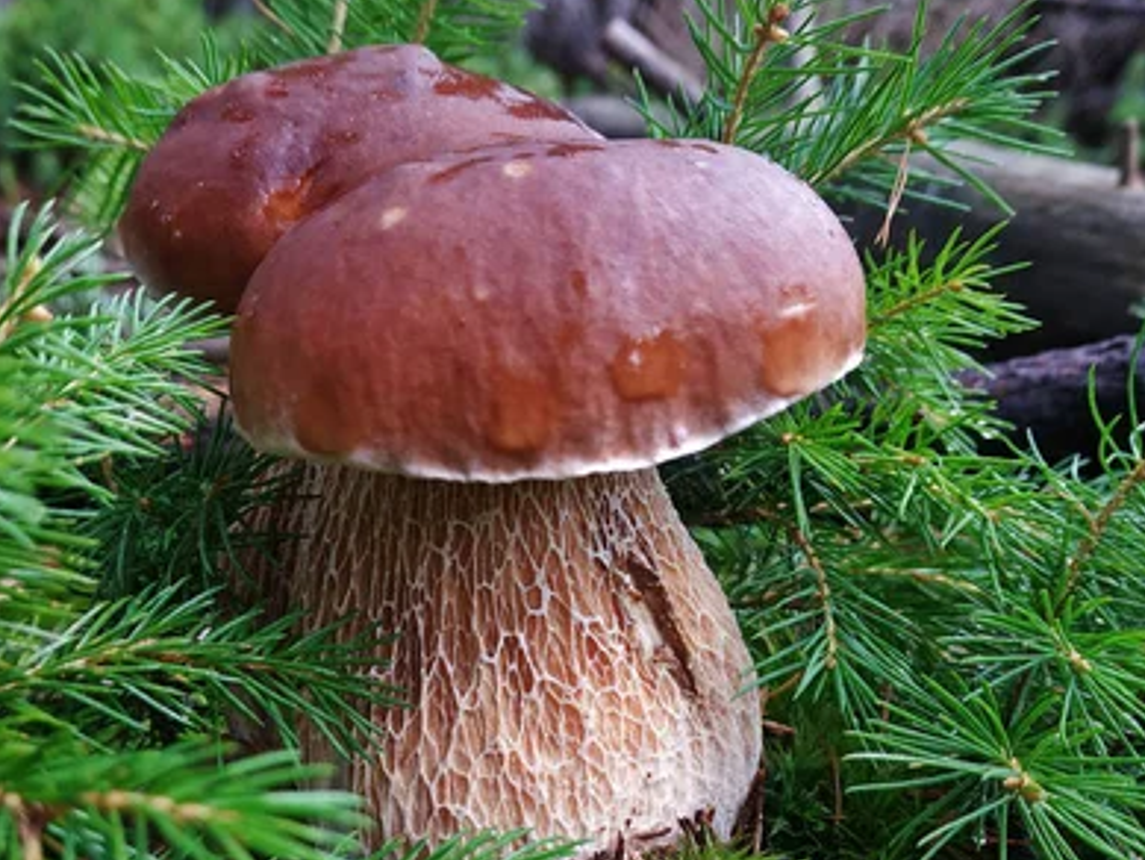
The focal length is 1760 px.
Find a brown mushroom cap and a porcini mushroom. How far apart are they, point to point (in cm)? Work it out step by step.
Brown mushroom cap: pixel (548, 313), depth ≈ 22.1 cm
Porcini mushroom: pixel (543, 466), depth ≈ 22.5 cm
Difference across the image ≈ 1.9 cm
Depth difference = 22.5 − 22.1 = 0.4 cm
Total distance = √(difference across the image² + depth difference²) = √(1.9² + 0.4²) = 1.9 cm
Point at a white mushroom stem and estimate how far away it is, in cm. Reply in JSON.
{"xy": [534, 658], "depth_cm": 26.9}
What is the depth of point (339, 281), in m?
0.225
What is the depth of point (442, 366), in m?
0.221
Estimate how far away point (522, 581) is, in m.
0.268
